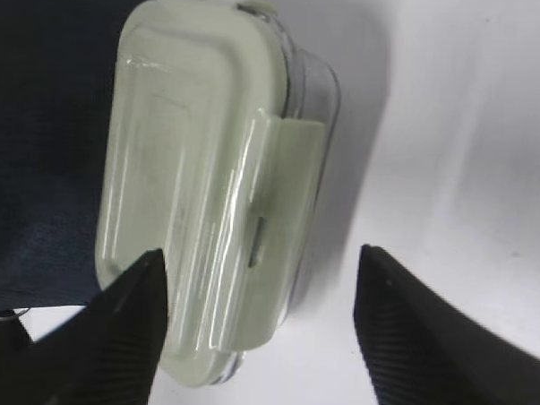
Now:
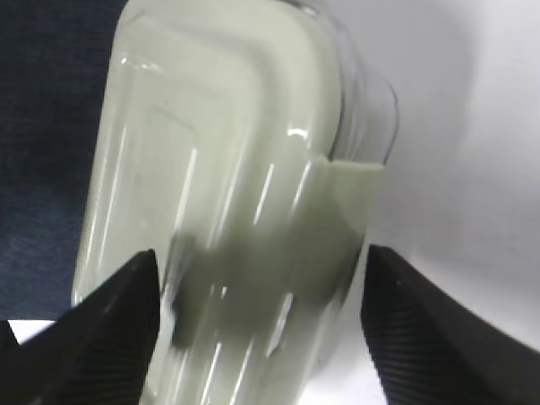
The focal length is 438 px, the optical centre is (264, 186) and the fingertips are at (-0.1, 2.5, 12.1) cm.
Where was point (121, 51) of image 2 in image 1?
[126, 54]
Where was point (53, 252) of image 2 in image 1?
[70, 236]
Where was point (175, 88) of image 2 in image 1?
[169, 79]
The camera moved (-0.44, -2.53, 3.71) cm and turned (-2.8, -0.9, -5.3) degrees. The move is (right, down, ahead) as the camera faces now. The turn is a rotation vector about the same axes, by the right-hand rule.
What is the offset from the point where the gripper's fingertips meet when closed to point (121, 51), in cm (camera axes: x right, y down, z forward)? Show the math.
Same point in image 1: (126, 54)
Lens distortion: small
Corrected for the turn = (126, 54) rotated by (2.8, 0.9, 5.3) degrees = (145, 19)
Shift in y = 19 - 51 = -32 px
Pixels from centre = 19 - 186 = -167 px
Depth = (focal length × move down - pixels from centre × move ahead) / shift = (438 × (-2.53) - (-167) × 3.71) / (-32) = (-1108.14 - (-619.57)) / (-32) = -488.57 / (-32) = 15.3 cm
Right of the camera = (x - centre x) × depth / focal length = (121 - 264) × 15.3 / 438 = -5.0 cm
Down from the camera = (y - centre y) × depth / focal length = (51 - 186) × 15.3 / 438 = -4.7 cm
Offset = (right, down, depth) - fingertips = (-5.0, -4.7, 15.3) - (-0.1, 2.5, 12.1) = (-4.9, -7.2, 3.2) cm
Between the fingers? no
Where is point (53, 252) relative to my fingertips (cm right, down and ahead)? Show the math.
Same point in image 1: (70, 236)
Lens distortion: small
Corrected for the turn = (70, 236) rotated by (2.8, 0.9, 5.3) degrees = (76, 197)
Shift in y = 197 - 252 = -55 px
Pixels from centre = 197 - 186 = 11 px
Depth = (focal length × move down - pixels from centre × move ahead) / shift = (438 × (-2.53) - 11 × 3.71) / (-55) = (-1108.14 - 40.81) / (-55) = -1148.95 / (-55) = 20.9 cm
Right of the camera = (x - centre x) × depth / focal length = (53 - 264) × 20.9 / 438 = -10.1 cm
Down from the camera = (y - centre y) × depth / focal length = (252 - 186) × 20.9 / 438 = 3.1 cm
Offset = (right, down, depth) - fingertips = (-10.1, 3.1, 20.9) - (-0.1, 2.5, 12.1) = (-10.0, 0.6, 8.8) cm
Between the fingers? no
